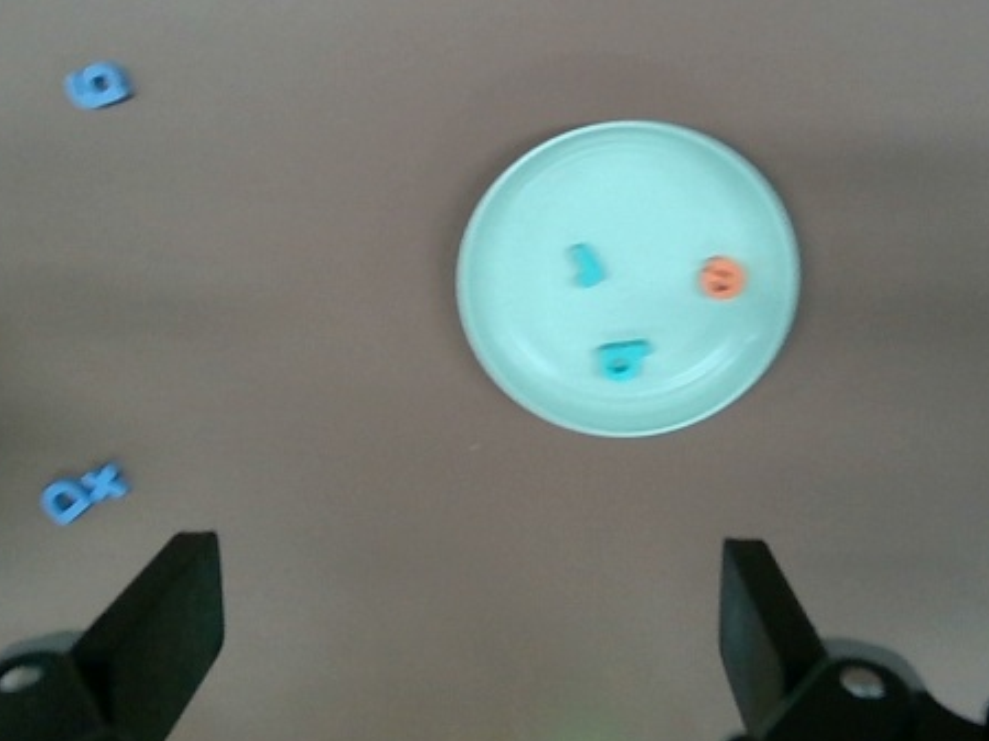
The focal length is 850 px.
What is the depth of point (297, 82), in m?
0.507
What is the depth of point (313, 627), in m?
0.628
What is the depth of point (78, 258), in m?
0.550
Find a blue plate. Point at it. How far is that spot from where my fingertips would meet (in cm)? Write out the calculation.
Where the fingertips would meet: at (479, 557), depth: about 16.4 cm
Blue plate: at (601, 322), depth: about 53.5 cm
Ahead = object depth - fingertip depth = 53.5 - 16.4 = 37.1 cm
Right of the fingertips: about 5.2 cm
Down from the fingertips: about -1.3 cm
Straight-line distance = sqrt(ahead^2 + right^2 + down^2) = sqrt(37.1^2 + 5.2^2 + (-1.3)^2) = 37.5 cm
